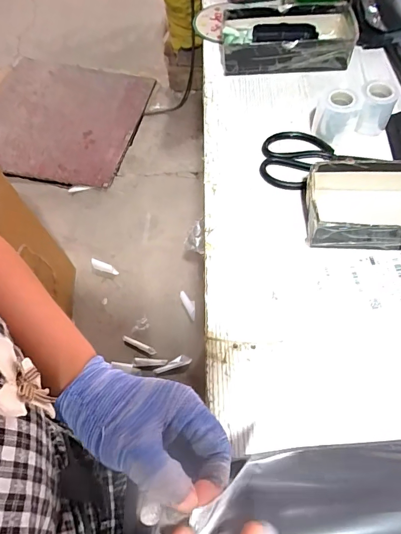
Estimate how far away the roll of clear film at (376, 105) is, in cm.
57.9
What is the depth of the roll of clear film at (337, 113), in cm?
57.9
